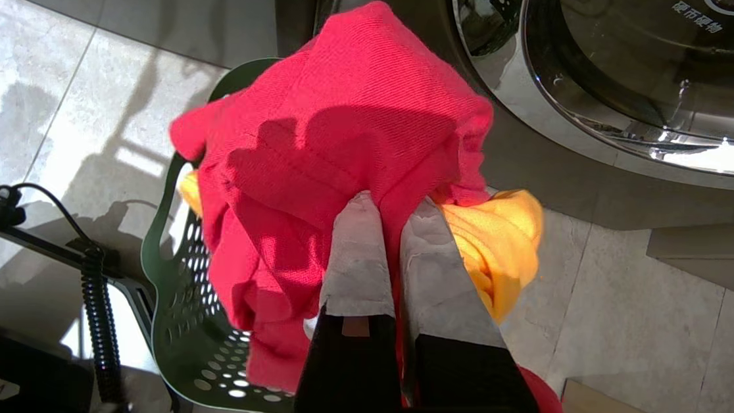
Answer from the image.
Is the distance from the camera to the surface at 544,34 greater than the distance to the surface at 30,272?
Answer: No
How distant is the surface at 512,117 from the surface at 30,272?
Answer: Around 0.593 m
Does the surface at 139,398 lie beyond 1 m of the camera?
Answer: No
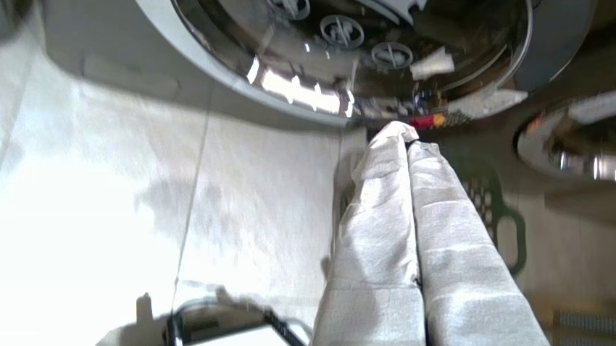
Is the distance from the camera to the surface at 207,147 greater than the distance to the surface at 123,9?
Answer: Yes
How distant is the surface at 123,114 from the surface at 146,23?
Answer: Around 0.359 m
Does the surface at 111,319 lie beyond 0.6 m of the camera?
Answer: Yes
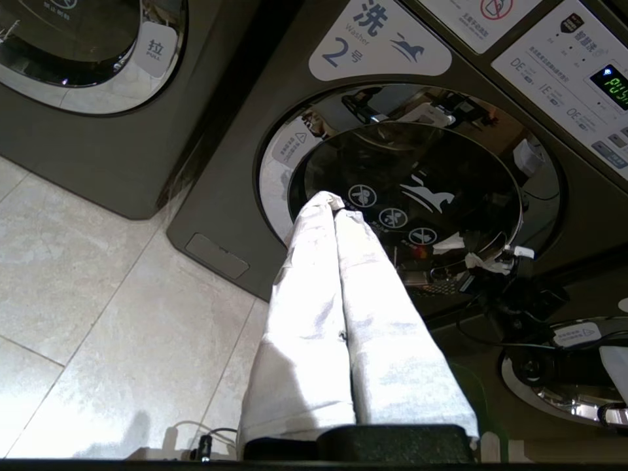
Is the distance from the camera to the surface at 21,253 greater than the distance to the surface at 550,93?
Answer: Yes
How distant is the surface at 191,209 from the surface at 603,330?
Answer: Around 0.938 m
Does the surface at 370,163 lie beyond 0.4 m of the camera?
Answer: Yes
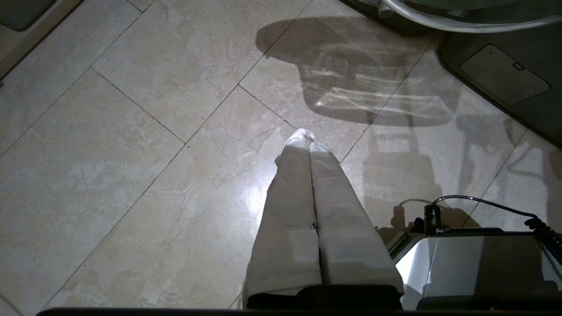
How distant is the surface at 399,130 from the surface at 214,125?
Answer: Around 0.480 m
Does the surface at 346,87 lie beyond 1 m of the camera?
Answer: No
